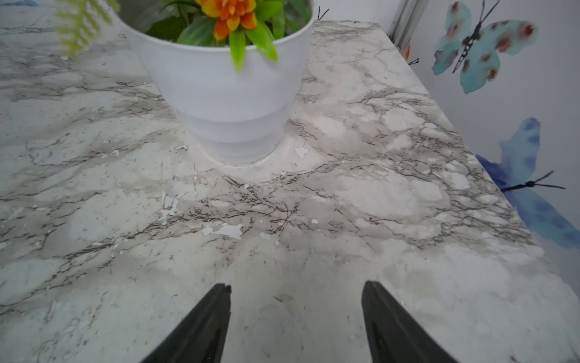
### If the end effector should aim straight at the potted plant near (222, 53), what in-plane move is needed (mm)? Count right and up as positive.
-37, 96

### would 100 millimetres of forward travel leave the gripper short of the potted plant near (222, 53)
Nope

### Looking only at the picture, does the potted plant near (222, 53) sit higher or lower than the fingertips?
Higher

